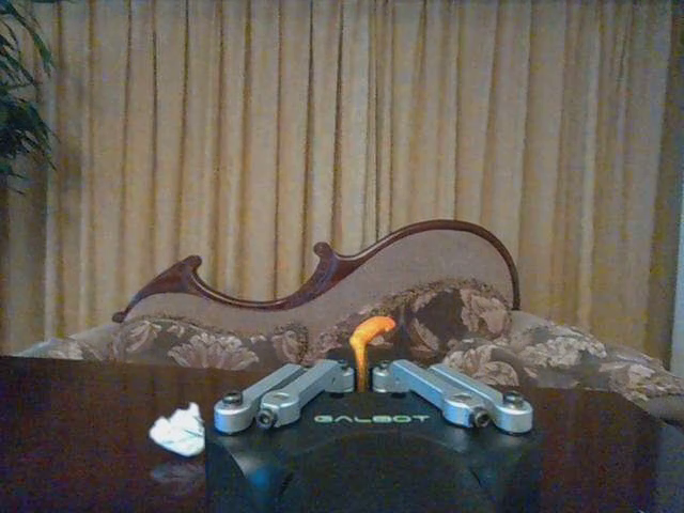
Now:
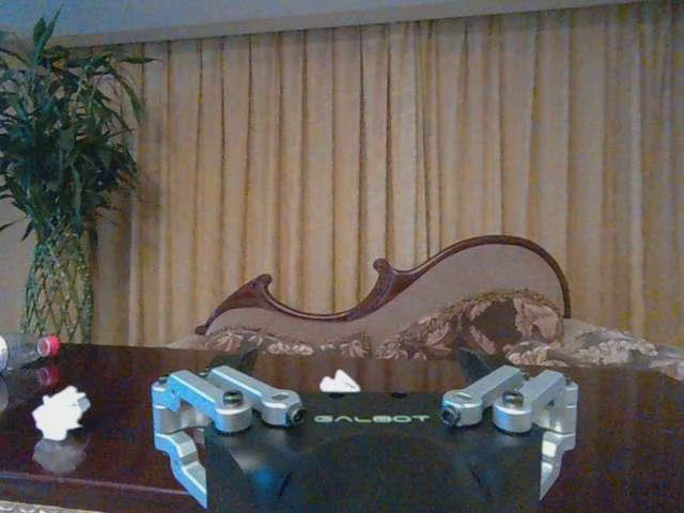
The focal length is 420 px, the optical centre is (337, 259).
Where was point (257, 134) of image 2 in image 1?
[193, 99]
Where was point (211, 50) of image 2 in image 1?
[141, 0]
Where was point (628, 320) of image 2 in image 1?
[576, 312]
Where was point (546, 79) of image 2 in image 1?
[506, 56]
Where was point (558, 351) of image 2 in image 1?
[503, 350]
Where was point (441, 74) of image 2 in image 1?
[397, 44]
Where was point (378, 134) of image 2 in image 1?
[328, 105]
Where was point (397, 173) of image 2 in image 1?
[346, 150]
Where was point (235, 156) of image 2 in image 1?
[169, 123]
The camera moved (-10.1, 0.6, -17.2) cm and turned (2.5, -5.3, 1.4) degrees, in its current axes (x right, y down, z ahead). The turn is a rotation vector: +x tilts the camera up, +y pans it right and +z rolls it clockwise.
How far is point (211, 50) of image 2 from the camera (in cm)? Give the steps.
Match in image 1: (141, 0)
Lens distortion: small
With the camera's turn undone = (141, 0) rotated by (-2.5, 5.3, -1.4) degrees = (185, 38)
Parallax in x = 185 - 211 = -26 px
Pixels from centre = 185 - 337 = -152 px
Depth = (focal length · move right - pixels from centre · move ahead) / parallax = (420 · (-10.1) - (-152) · (-17.2)) / (-26) = (-4242 - 2614.4) / (-26) = -6856.4 / (-26) = 263.7 cm
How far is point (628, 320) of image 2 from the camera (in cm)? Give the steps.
Match in image 1: (576, 312)
Lens distortion: small
With the camera's turn undone = (576, 312) rotated by (-2.5, 5.3, -1.4) degrees = (634, 328)
Parallax in y = 328 - 320 = 8 px, too small to triangulate
Depth ≈ 222.5 cm
